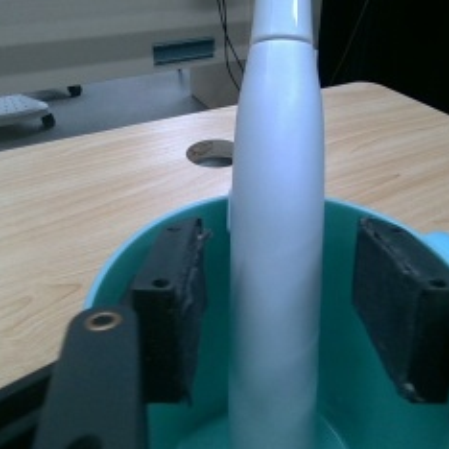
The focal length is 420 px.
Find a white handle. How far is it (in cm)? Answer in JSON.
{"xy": [275, 236], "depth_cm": 9.0}
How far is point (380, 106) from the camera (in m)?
0.437
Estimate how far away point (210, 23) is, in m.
1.331
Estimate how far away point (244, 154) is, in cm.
9.4
